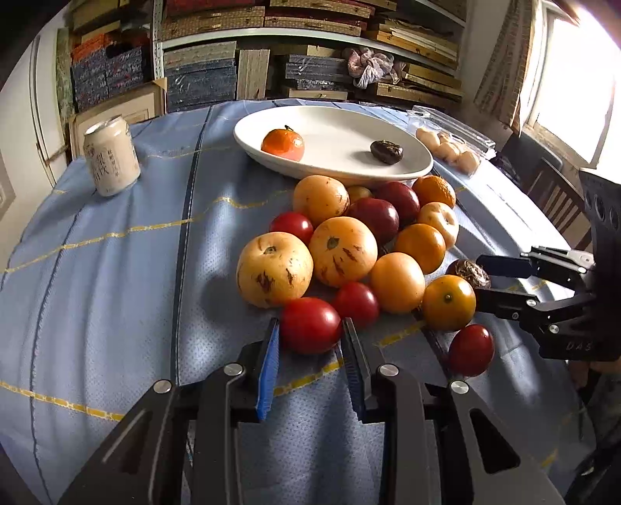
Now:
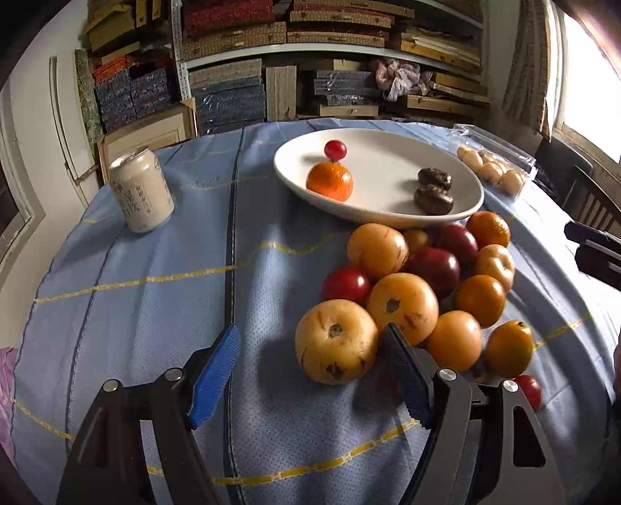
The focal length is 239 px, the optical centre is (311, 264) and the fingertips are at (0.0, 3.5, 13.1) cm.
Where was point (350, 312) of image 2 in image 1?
[287, 238]
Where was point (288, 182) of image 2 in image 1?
[245, 146]
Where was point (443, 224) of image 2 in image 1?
[387, 181]
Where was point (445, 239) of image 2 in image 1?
[387, 194]
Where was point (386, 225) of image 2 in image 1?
[330, 177]
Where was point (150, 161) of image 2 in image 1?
[121, 127]
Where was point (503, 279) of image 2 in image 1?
[444, 232]
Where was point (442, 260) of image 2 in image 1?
[381, 208]
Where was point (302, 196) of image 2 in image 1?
[256, 157]
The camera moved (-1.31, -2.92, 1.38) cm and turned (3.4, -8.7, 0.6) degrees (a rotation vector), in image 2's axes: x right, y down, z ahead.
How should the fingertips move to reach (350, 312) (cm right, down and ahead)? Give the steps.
Same point in image 1: (287, 238)
Lens distortion: small
Corrected for the turn = (287, 238) rotated by (-3.4, 8.7, -0.6) degrees = (323, 252)
Shift in y = 252 − 312 = -60 px
Pixels from centre = 252 − 264 = -12 px
Depth = (focal length × move down − pixels from centre × move ahead) / shift = (239 × (-2.92) − (-12) × 1.38) / (-60) = (-697.88 − (-16.56)) / (-60) = -681.32 / (-60) = 11.4 cm
Right of the camera = (x − centre x) × depth / focal length = (350 − 311) × 11.4 / 239 = 1.9 cm
Down from the camera = (y − centre y) × depth / focal length = (312 − 264) × 11.4 / 239 = 2.3 cm
Offset = (right, down, depth) − fingertips = (1.9, 2.3, 11.4) − (0.0, 3.5, 13.1) = (1.9, -1.2, -1.7) cm
Would closing now pinch that exact spot? maybe
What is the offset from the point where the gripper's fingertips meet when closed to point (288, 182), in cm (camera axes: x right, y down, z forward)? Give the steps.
Same point in image 1: (245, 146)
Lens distortion: too large to triangulate
Depth ≈ 21.0 cm
Right of the camera ≈ -2.1 cm
Down from the camera ≈ -7.5 cm
Offset = (right, down, depth) − fingertips = (-2.1, -7.5, 21.0) − (0.0, 3.5, 13.1) = (-2.1, -11.0, 7.9) cm
Would closing now pinch that exact spot? no
